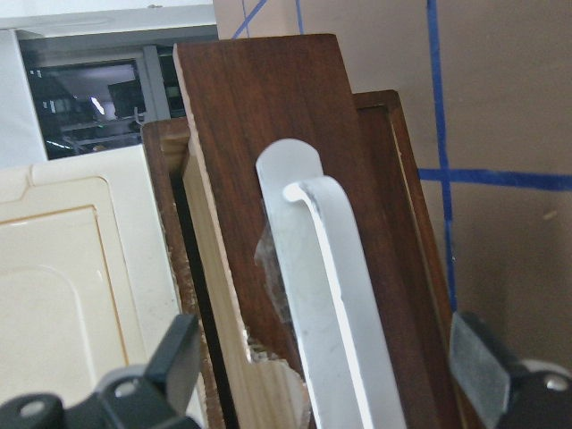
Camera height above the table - 8.2 inches
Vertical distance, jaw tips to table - 6.2 inches
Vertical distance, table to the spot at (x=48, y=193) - 10.7 inches
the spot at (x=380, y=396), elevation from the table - 5.9 inches
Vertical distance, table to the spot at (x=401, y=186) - 0.9 inches
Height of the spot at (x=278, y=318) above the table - 6.7 inches
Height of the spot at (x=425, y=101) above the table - 0.0 inches
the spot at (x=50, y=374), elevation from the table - 11.6 inches
